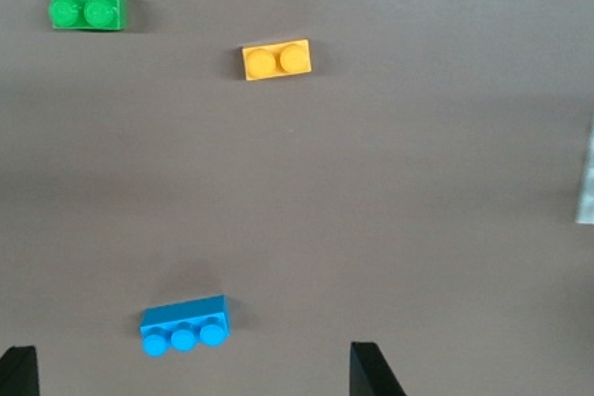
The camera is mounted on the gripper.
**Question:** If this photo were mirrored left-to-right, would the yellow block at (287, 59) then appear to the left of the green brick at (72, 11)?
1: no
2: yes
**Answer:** 2

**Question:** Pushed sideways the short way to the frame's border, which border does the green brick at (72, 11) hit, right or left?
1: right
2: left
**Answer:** 2

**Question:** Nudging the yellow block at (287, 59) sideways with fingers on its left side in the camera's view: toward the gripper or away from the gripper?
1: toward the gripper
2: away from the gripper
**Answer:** 2

